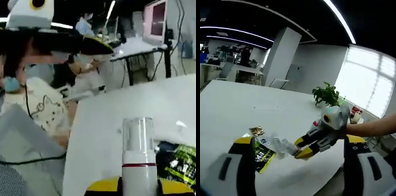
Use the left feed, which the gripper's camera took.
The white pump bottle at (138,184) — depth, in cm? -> 8.5
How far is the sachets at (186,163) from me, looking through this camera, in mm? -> 191
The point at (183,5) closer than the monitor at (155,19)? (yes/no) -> no
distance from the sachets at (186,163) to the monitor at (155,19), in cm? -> 67.9
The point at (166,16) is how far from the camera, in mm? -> 484
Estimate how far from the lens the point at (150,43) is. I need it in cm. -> 68.1
